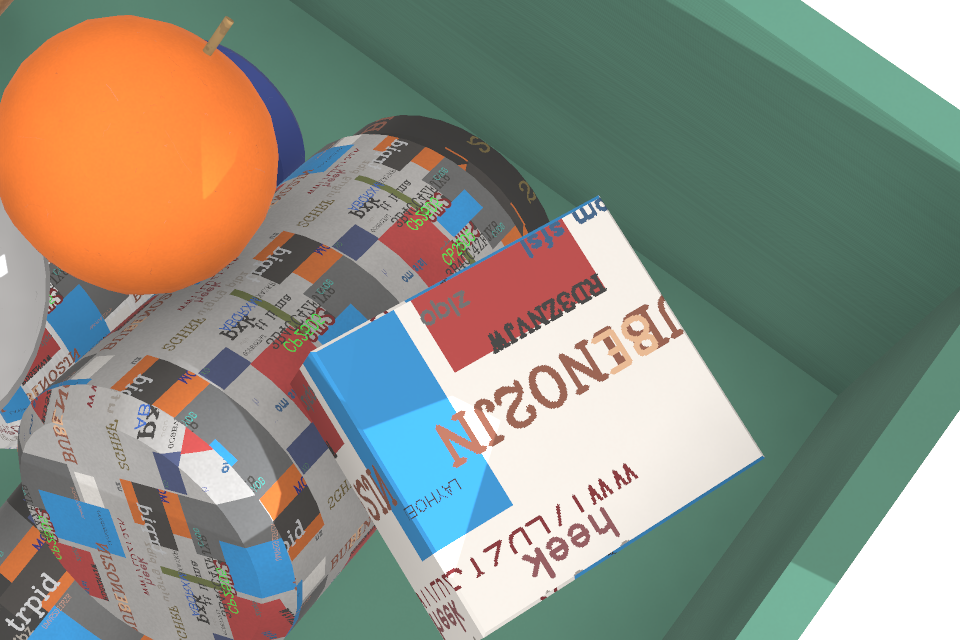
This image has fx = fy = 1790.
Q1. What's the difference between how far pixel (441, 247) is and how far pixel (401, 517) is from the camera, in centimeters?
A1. 7.2

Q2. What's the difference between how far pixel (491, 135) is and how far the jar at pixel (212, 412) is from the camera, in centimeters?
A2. 19.5

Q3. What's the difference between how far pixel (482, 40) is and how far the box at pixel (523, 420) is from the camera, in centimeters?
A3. 12.3

